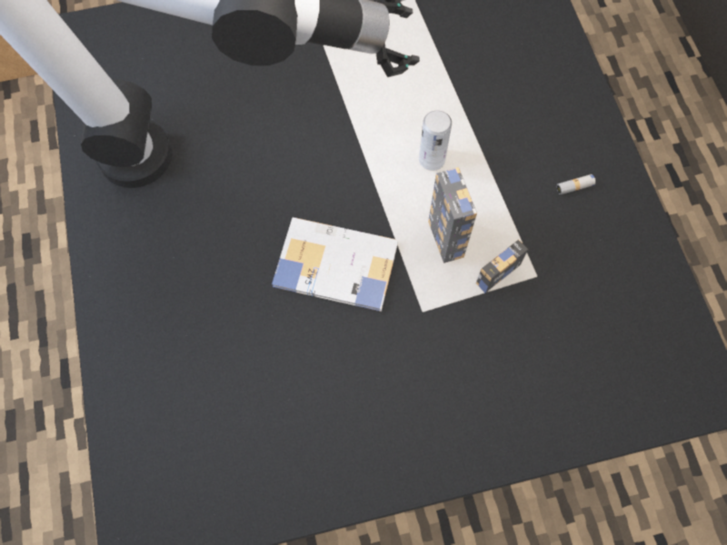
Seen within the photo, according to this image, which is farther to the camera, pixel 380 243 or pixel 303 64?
pixel 303 64

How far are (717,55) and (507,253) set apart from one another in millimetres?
1424

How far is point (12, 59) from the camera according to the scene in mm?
2245

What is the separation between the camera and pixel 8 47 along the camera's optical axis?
86.56 inches

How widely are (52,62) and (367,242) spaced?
0.603m

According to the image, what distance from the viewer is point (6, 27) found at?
1047 mm

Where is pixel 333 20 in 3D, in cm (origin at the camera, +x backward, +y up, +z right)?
(-99.3, 34.3, -4.1)

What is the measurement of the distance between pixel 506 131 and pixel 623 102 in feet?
3.253

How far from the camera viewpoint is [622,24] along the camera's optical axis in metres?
2.386

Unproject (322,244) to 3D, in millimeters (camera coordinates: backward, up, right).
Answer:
(-1359, 52, -77)

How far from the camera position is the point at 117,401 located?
4.155 ft

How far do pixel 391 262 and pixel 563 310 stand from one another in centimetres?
32.4

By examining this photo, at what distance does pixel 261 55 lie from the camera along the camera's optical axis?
0.977m

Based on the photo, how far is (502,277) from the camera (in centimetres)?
132.9

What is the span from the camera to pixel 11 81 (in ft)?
7.622

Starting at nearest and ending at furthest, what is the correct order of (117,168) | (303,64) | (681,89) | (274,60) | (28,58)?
(274,60) < (28,58) < (117,168) < (303,64) < (681,89)
